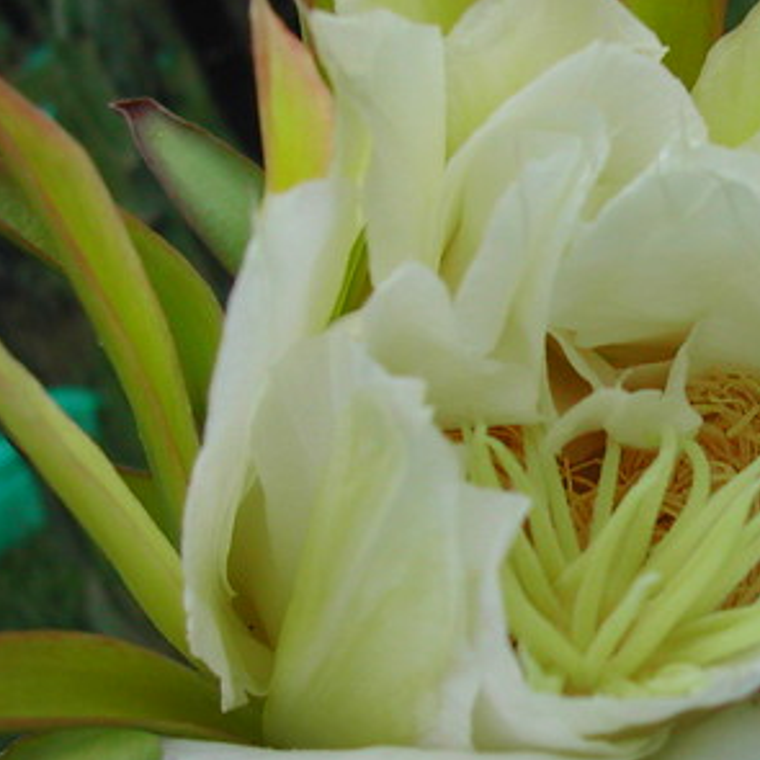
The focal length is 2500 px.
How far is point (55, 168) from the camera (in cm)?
35.1
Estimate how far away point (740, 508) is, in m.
0.360
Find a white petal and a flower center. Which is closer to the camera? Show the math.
White petal: at (240, 374), depth ≈ 33.7 cm
Flower center: at (655, 544), depth ≈ 39.5 cm
Comparison: 33.7 < 39.5
Answer: white petal
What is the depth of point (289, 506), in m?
0.355
